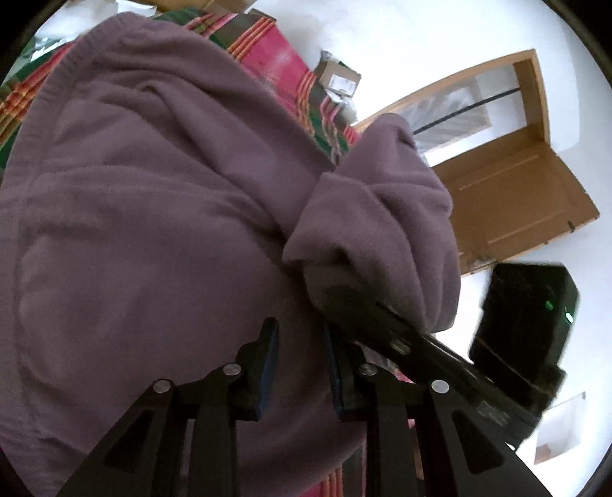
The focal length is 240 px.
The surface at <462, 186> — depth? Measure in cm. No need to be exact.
Somewhere near 144 cm.
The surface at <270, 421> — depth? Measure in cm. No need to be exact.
Somewhere near 11 cm.
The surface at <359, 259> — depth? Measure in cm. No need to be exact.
Somewhere near 10 cm.
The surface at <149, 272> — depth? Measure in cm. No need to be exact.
Somewhere near 9 cm.
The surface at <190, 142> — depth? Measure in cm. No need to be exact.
Somewhere near 12 cm.
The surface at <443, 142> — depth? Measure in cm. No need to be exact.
Somewhere near 152 cm.
